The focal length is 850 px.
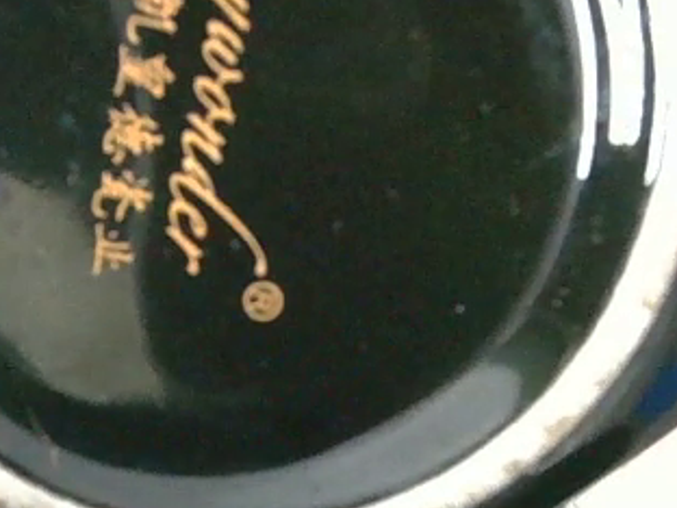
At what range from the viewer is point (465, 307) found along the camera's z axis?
71 mm

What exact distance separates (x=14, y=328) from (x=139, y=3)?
28 millimetres

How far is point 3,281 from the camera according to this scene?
0.221 ft

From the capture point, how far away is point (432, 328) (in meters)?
0.071

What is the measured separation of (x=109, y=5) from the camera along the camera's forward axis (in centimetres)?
6.5

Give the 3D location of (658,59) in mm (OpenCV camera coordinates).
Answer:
(24, -15, 67)

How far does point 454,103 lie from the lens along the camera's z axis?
6.9 cm

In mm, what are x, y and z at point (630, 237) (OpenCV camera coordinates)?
(23, -1, 69)

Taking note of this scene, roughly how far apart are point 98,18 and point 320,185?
21 millimetres

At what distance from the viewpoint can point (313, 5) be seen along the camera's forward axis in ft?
0.219

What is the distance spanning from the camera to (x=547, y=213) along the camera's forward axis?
70 mm

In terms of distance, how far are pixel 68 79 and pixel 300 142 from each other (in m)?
0.019

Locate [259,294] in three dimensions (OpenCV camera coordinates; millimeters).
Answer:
(-7, 3, 69)

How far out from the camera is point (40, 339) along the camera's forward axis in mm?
68

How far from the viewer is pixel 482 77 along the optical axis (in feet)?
0.226

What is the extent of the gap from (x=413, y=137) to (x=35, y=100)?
0.098 feet

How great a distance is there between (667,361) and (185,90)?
4.4 centimetres

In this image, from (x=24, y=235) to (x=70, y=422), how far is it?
0.052ft
